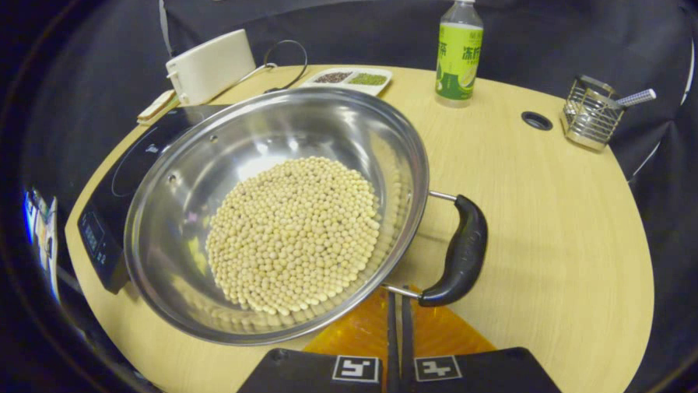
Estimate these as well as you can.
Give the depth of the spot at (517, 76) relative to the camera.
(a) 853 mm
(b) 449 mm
(b) 449 mm
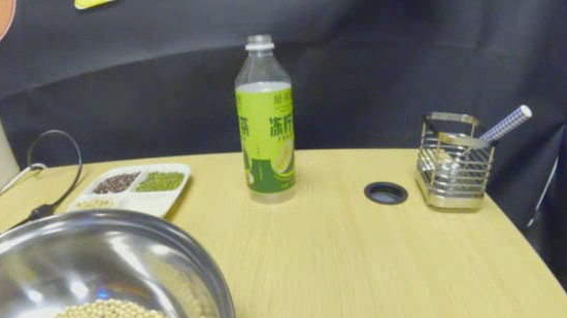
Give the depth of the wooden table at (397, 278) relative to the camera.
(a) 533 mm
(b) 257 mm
(b) 257 mm
